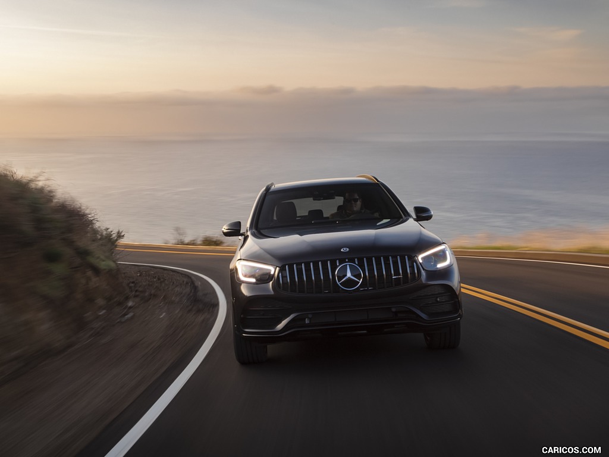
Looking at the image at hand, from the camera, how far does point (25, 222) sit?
805 centimetres

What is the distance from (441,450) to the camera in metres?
3.69

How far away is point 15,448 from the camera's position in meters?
4.22

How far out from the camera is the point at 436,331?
5695 mm

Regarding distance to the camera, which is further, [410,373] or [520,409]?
[410,373]

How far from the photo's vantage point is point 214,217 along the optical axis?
58594 millimetres

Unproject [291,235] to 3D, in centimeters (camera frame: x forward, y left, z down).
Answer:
(626, 12, 7)

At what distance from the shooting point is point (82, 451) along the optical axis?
4000 mm

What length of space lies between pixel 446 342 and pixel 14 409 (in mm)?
3763

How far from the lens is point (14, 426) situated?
4.72m

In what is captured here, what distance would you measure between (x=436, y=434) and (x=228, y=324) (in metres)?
5.28

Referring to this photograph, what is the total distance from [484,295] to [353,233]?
4679 millimetres

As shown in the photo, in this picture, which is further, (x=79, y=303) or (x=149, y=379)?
(x=79, y=303)

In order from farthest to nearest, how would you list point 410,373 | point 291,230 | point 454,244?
1. point 454,244
2. point 291,230
3. point 410,373

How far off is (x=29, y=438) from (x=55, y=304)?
4.02m

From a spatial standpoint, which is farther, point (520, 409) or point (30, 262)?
point (30, 262)

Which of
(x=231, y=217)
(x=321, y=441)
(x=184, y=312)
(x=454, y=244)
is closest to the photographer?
(x=321, y=441)

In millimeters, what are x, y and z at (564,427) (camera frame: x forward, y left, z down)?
(3980, -1595, 1222)

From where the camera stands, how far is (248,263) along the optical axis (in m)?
5.72

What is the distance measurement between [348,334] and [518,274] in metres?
8.45

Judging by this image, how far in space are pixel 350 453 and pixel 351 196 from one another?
3955mm

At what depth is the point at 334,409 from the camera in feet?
14.9

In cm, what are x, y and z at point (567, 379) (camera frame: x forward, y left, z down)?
(505, -205, 118)
